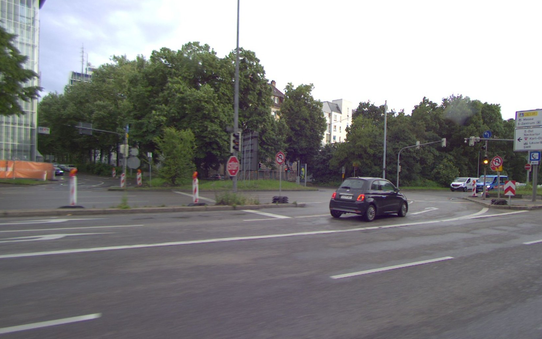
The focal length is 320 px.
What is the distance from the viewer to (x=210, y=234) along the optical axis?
24.4 ft

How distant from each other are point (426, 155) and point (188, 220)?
170 feet

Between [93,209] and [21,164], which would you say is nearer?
[93,209]

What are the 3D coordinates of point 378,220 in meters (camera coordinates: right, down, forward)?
(3.48, 1.58, 10.26)

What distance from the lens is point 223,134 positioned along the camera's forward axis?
35.9m

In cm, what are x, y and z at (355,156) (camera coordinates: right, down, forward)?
(1325, -191, 5028)

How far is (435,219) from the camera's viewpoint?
34.9ft

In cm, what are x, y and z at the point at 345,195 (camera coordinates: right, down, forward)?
(248, 82, 1057)

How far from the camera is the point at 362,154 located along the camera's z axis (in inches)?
1924

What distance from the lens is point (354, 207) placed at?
10.4 m

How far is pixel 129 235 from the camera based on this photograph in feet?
23.3

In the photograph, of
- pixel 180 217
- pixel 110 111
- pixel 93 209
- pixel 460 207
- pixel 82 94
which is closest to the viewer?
pixel 180 217

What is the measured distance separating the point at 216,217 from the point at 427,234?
6.06 metres

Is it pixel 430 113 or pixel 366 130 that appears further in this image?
pixel 430 113

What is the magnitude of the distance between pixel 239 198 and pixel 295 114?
4090 cm

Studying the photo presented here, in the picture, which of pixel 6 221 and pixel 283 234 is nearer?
pixel 283 234

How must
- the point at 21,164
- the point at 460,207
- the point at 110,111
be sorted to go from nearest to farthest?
1. the point at 460,207
2. the point at 21,164
3. the point at 110,111

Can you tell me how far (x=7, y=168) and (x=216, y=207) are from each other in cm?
3512

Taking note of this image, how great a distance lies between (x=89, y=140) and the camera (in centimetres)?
6680

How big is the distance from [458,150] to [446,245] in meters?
55.0

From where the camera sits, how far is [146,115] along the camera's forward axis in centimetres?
4056

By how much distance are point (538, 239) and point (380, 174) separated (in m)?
40.0

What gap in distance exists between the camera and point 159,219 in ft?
31.3
